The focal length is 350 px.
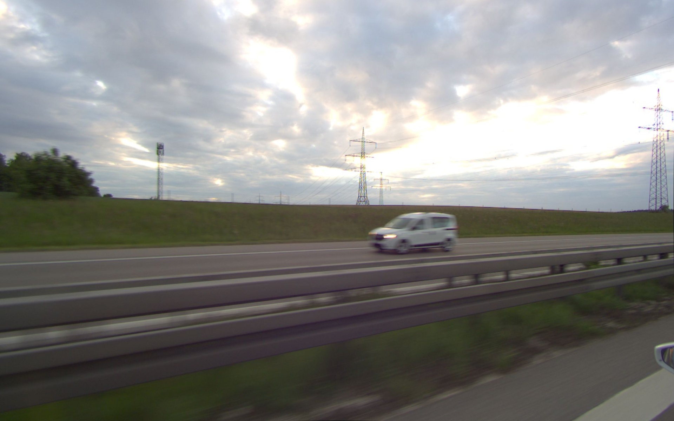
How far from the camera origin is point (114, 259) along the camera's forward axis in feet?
38.4

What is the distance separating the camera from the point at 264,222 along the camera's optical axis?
79.5 feet

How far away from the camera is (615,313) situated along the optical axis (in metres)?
5.21

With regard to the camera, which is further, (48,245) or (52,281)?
(48,245)

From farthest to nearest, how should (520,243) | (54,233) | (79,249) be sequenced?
(520,243) > (54,233) > (79,249)

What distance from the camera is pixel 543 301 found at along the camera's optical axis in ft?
17.2

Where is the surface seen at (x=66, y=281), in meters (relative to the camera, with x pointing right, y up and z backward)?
(-6.60, -1.59, -8.37)

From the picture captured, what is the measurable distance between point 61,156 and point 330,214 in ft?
65.1

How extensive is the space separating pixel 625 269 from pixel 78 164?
3031 centimetres

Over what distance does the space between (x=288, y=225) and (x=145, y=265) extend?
14282mm

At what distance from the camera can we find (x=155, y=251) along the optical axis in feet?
46.6

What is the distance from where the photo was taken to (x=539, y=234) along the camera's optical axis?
30617mm

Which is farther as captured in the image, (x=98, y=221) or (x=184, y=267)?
(x=98, y=221)

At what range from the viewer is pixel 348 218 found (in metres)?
29.5

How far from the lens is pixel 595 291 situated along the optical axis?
6283 millimetres

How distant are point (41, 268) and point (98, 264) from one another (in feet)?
4.61

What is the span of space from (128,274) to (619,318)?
1066 centimetres

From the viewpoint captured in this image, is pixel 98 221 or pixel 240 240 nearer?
pixel 240 240

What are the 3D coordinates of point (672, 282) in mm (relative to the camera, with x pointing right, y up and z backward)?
(7158, -1448, -7440)

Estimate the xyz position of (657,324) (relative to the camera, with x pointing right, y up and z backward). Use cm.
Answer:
(444, -150, -483)

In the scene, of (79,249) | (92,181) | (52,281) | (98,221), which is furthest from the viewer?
(92,181)

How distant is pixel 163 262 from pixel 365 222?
1915 cm

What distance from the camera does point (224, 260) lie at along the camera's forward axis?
12102 mm
